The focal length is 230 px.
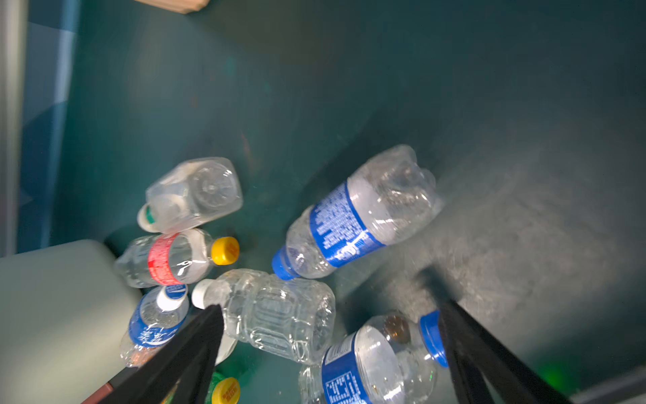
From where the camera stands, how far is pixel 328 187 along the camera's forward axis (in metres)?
0.22

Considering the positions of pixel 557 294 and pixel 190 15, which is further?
pixel 190 15

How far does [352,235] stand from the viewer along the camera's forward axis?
0.15 m

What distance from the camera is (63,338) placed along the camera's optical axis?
0.30 meters

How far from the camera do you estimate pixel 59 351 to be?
0.30m

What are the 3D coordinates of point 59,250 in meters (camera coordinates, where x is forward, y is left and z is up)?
(0.373, 0.435, -0.100)

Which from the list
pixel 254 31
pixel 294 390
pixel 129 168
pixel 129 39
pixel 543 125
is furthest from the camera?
pixel 129 168

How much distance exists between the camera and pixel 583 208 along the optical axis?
0.14 meters

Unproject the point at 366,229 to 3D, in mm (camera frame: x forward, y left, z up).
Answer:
(147, -28, -26)

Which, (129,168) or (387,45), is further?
(129,168)

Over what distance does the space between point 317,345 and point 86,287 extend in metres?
0.40

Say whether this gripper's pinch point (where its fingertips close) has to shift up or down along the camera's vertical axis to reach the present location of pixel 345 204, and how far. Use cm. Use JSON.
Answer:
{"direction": "up", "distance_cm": 3.9}

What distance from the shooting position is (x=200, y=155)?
0.29 metres

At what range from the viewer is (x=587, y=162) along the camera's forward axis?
138mm

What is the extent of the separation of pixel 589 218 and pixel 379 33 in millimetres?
182

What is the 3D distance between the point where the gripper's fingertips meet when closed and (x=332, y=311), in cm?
13.7

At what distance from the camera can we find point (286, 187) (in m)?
0.24

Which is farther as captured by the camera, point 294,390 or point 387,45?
point 294,390

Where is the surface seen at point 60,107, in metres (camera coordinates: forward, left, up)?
(0.426, 0.496, 0.138)

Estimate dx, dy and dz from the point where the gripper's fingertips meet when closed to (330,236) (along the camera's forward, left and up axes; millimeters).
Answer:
(65, -5, 17)

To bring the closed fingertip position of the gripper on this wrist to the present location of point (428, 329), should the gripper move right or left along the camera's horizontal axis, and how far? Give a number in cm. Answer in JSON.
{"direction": "right", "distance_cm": 7.2}

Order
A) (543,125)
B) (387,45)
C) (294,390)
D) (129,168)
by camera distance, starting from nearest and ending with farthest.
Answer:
(543,125), (387,45), (294,390), (129,168)

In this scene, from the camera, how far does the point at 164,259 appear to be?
0.845 feet

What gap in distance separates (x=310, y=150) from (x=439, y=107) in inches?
4.42

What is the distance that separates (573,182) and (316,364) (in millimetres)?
224

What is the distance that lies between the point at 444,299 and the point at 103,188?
21.81 inches

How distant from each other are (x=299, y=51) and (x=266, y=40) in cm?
4.0
